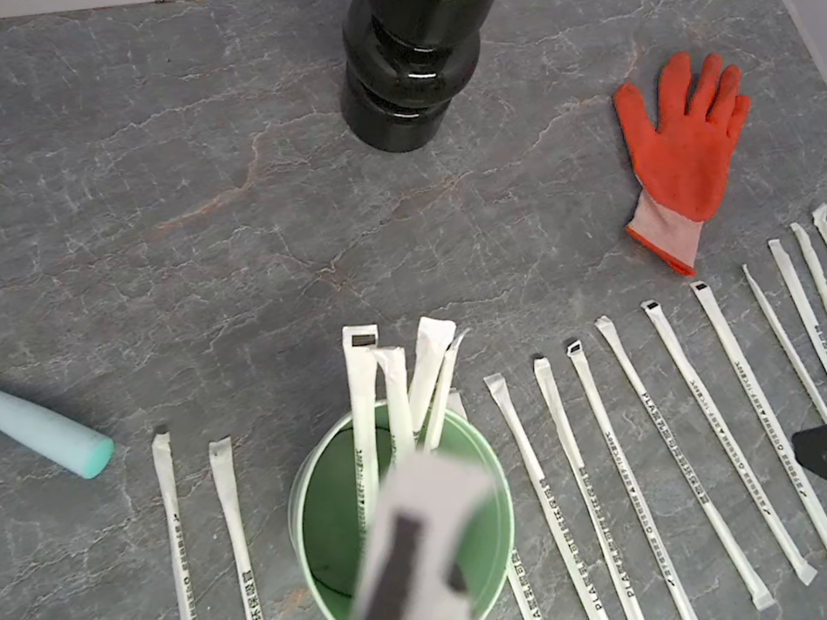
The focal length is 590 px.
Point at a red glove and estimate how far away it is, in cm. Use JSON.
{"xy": [679, 160], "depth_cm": 55.5}
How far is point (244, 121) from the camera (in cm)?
48.9
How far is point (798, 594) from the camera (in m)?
0.459
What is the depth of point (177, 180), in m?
0.463
